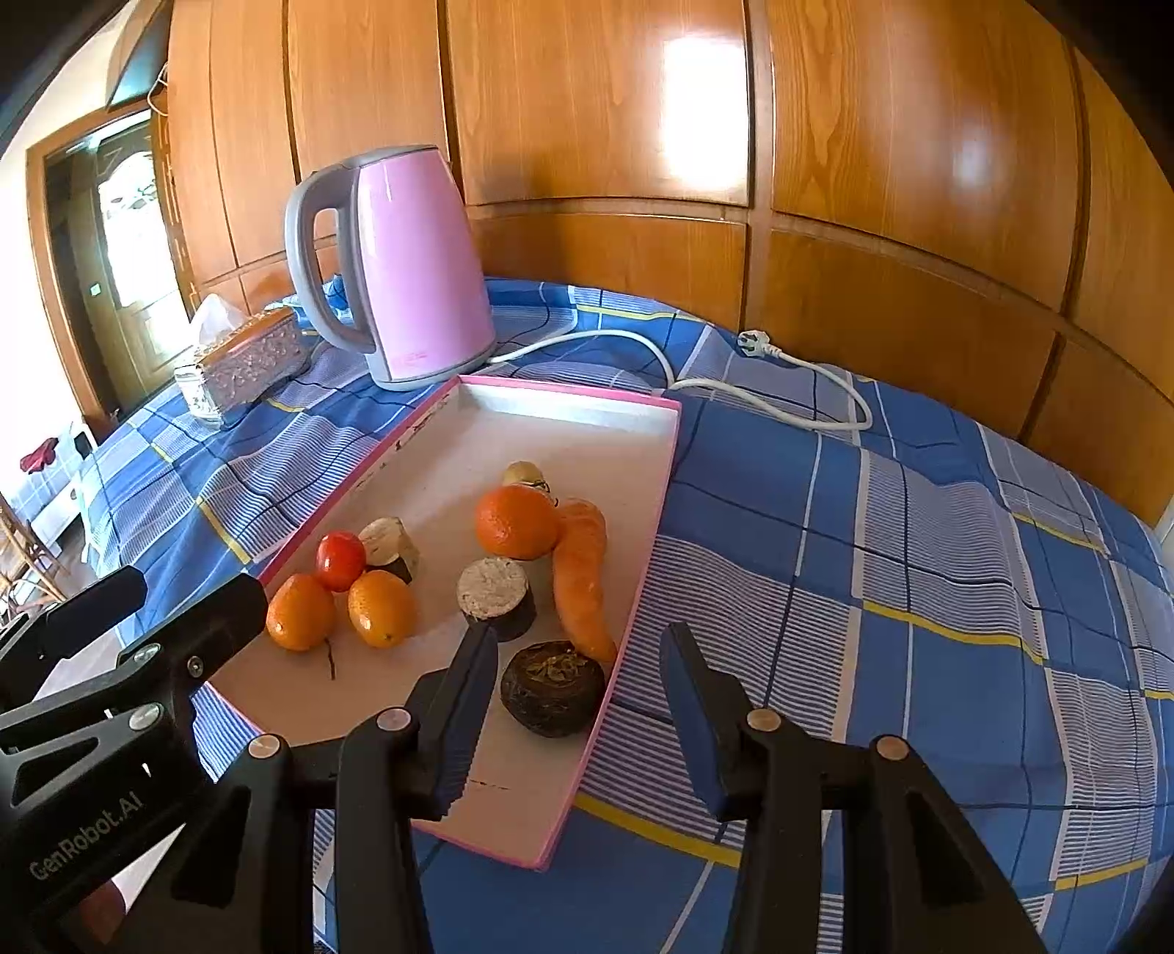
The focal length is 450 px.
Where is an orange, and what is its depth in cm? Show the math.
Location: (515, 521)
Opposite edges: (475, 521), (558, 521)
Size in pixels = 558 - 475 = 83 px
Actual size: about 4.0 cm
Depth = focal length * actual size / size in pixels = 450 * 4.0 / 83 = 21.7 cm
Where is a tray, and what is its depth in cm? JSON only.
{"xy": [601, 445], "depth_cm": 32.1}
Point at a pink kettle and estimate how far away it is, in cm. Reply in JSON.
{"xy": [409, 266], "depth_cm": 34.2}
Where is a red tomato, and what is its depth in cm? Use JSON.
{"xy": [340, 561], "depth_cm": 19.8}
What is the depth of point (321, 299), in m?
0.313
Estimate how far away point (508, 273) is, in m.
0.538
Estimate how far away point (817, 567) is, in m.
0.240
